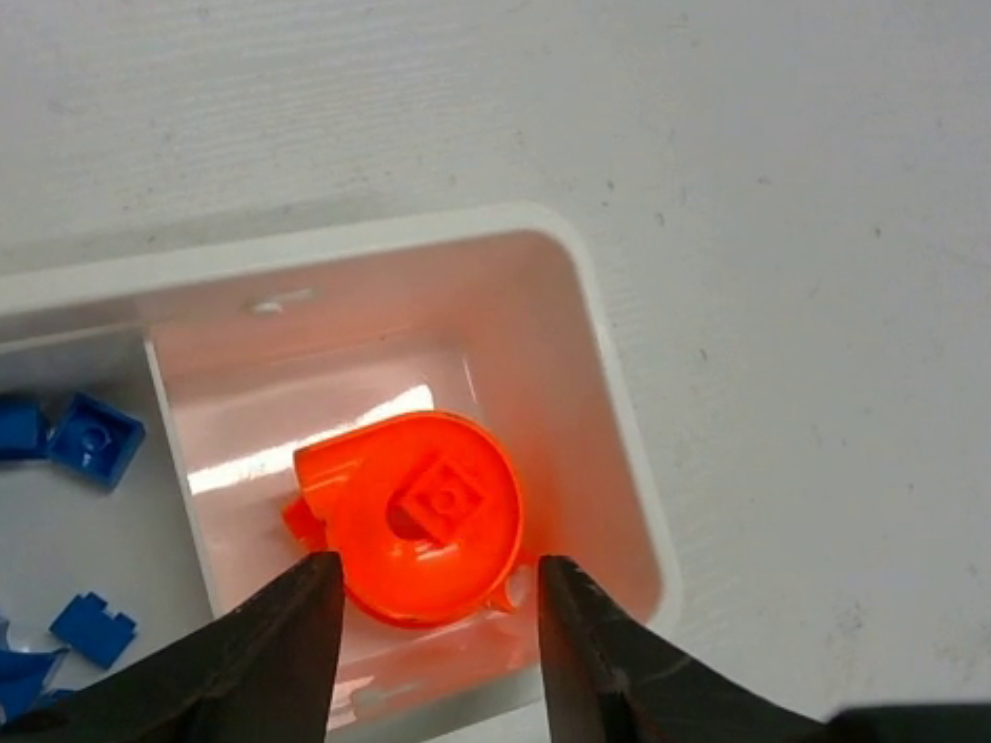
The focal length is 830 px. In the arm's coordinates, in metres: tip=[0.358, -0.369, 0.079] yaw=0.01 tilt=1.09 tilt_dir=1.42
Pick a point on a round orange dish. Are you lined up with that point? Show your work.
Round orange dish: at (415, 493)
Where the gripper would land if it went straight down: (408, 584)
Gap right in the picture: about 0.001 m
Gap up in the picture: about 0.020 m
Picture right, in the arm's axes = (cos(yaw), sin(yaw)) = (cos(0.01), sin(0.01)) = (1.000, 0.010)
Picture up, in the arm's axes = (-sin(yaw), cos(yaw)) = (-0.010, 1.000)
Move = gap right * picture right + gap up * picture up = 0.001 * (1.000, 0.010) + 0.020 * (-0.010, 1.000) = (0.001, 0.020) m
New position = tip + move = (0.358, -0.369) + (0.001, 0.020) = (0.359, -0.349) m
Length of the move = sqrt(0.001^2 + 0.020^2) = 0.02002 m
Lined up (within 0.02 m)? 0.02002 >= 0.02, so no
